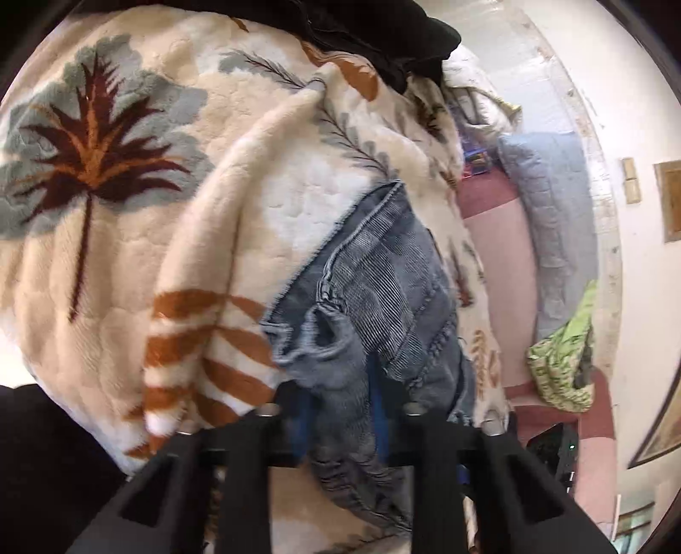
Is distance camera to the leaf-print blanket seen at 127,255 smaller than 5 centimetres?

no

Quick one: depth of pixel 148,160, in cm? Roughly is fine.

8

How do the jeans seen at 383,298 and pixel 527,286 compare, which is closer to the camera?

jeans seen at 383,298

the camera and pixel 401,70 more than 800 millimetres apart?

no

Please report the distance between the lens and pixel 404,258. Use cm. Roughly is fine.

16

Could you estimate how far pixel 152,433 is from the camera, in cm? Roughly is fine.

7

